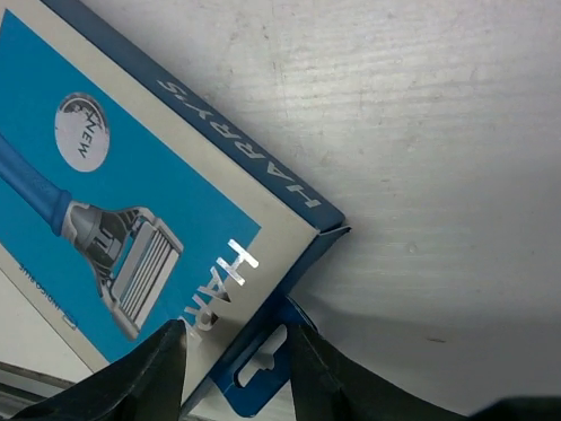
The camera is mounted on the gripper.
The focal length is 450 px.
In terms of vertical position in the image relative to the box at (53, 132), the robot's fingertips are further down.
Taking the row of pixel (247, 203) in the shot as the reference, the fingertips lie below it.
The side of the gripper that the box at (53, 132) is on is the left.
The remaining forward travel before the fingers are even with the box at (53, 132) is 6.8 centimetres.
